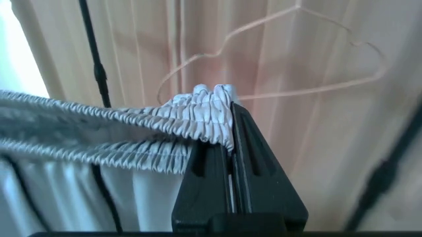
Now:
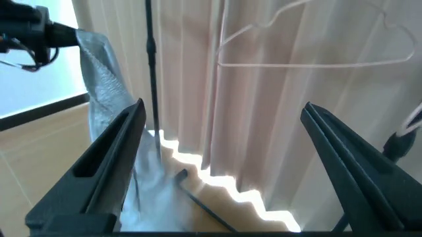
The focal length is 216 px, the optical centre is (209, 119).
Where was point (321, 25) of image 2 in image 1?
[286, 40]
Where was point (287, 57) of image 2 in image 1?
[253, 73]
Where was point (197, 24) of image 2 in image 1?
[154, 40]
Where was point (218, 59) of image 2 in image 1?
[181, 79]
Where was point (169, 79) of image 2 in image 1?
[130, 99]
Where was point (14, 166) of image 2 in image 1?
out of view
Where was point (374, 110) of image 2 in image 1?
[347, 127]
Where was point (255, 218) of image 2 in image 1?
out of view
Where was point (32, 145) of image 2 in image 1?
out of view
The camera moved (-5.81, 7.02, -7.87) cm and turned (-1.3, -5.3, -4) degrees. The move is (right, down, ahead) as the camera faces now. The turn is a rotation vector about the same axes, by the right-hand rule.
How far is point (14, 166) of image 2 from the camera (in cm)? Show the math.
Match in image 1: out of view, so can't triangulate
Depth: about 121.1 cm
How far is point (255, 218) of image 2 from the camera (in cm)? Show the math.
Match in image 1: out of view, so can't triangulate
Depth: about 103.1 cm
